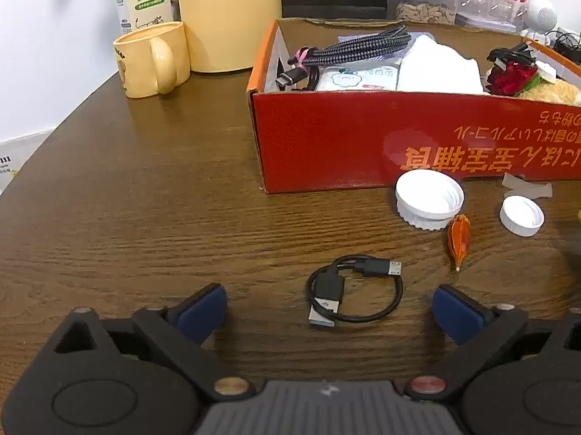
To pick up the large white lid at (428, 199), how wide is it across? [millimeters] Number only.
41
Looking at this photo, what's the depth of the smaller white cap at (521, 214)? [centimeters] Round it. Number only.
19
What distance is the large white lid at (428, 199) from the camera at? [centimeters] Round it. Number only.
19
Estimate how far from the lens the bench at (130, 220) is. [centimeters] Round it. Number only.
20
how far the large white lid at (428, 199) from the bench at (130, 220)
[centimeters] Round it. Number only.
19
